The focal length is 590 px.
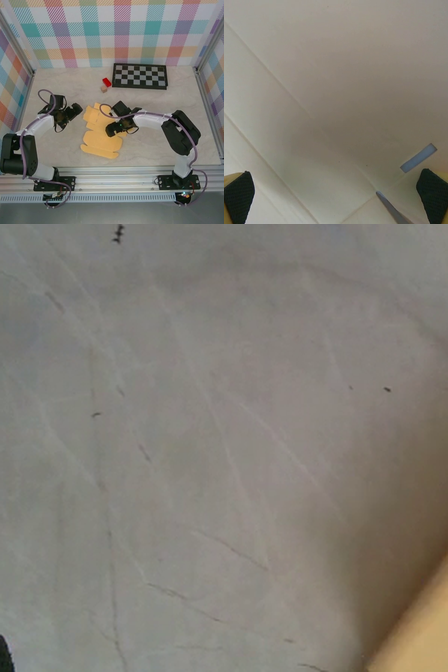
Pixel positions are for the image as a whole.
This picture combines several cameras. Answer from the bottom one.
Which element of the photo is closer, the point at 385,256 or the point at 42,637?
the point at 42,637

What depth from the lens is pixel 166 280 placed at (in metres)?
0.140

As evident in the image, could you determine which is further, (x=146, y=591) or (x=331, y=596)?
(x=331, y=596)

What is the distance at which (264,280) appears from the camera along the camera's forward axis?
0.150m

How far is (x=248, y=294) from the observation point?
0.148 metres

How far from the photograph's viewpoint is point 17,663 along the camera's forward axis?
13.9 cm

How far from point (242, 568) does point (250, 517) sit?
1.4 centimetres

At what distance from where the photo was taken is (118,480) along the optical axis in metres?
0.142

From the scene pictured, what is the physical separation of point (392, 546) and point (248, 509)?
0.051m

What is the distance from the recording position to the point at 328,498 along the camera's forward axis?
165 mm

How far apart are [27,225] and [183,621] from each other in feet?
0.326

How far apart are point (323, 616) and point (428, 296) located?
100 millimetres

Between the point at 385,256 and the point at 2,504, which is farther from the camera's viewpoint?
the point at 385,256

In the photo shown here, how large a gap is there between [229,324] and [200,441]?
0.098 feet

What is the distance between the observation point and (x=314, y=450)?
16.2cm

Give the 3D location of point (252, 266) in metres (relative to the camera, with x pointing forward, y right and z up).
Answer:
(0.148, 0.007, 0.045)

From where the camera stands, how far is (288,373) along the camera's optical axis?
0.155 metres

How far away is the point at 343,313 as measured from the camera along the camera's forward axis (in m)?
0.159

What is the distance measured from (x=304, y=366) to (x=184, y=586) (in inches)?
2.58

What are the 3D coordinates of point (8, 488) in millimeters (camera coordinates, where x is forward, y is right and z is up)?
(134, -46, -9)

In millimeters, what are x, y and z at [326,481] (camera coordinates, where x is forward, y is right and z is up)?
(165, 29, -9)
